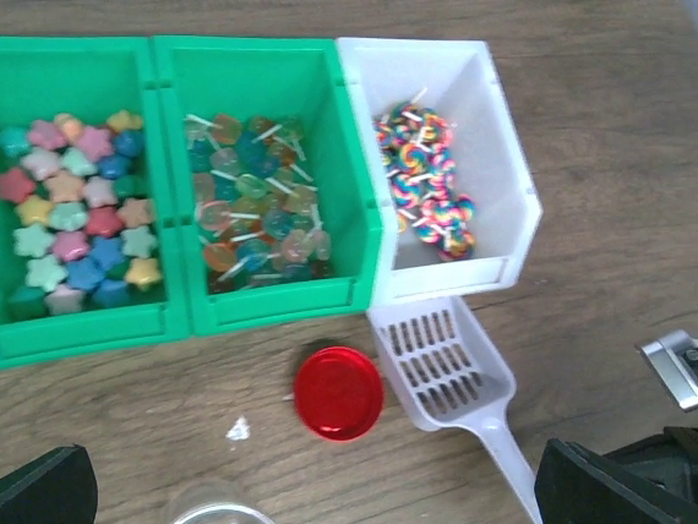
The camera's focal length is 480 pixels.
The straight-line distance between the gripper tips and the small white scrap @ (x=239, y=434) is 23.9 centimetres.
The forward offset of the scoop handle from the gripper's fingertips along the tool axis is 19.6 centimetres.
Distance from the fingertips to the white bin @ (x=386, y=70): 33.6 centimetres.
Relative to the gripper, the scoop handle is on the right.
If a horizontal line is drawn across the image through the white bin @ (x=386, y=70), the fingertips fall below it.
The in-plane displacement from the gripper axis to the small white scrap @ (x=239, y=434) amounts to 5.1 centimetres left and 14.7 centimetres down.
